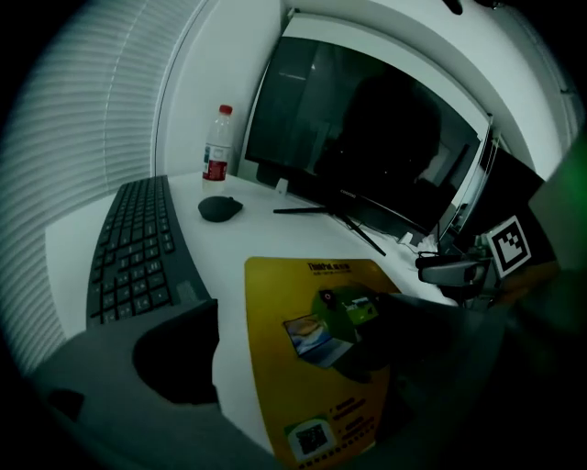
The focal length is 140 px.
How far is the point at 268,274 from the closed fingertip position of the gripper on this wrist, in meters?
0.086

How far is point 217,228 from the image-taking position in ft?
0.738

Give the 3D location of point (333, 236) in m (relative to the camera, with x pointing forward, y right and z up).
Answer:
(0.343, 0.094, -0.006)

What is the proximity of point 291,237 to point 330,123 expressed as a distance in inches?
10.92

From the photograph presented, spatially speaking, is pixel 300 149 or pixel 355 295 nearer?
pixel 355 295

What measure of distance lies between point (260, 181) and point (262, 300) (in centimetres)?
44.2

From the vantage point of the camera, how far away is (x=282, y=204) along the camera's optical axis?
41.3 cm

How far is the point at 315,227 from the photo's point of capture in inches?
13.90

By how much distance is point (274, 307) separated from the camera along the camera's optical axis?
0.143 meters

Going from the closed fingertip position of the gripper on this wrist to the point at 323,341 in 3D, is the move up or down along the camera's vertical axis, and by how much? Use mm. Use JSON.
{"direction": "down", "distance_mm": 61}

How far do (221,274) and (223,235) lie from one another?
83mm

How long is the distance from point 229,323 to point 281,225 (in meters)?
0.222

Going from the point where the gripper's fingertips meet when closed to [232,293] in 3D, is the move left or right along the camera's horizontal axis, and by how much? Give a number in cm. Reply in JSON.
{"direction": "left", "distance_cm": 8.0}

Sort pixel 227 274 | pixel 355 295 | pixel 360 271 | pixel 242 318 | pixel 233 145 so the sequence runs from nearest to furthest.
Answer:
pixel 242 318 < pixel 227 274 < pixel 355 295 < pixel 360 271 < pixel 233 145

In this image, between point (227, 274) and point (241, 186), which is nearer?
point (227, 274)

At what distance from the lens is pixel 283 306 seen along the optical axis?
0.149 metres

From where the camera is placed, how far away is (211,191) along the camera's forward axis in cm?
32.5

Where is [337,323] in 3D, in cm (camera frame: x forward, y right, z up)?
(14.7, 4.9, -10.9)

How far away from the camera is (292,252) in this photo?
9.37 inches

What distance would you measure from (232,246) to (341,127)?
341mm

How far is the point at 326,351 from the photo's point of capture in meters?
0.116

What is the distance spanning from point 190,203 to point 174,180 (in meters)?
0.181

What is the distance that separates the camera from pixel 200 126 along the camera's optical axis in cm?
36.3

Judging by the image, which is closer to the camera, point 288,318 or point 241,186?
point 288,318

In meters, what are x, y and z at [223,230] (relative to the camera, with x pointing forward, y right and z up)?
(0.225, -0.127, 0.005)

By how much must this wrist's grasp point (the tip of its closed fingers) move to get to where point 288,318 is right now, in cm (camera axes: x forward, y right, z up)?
(2.8, -1.6, -3.9)

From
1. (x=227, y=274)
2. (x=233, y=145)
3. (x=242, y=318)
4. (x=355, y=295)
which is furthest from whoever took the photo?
(x=233, y=145)
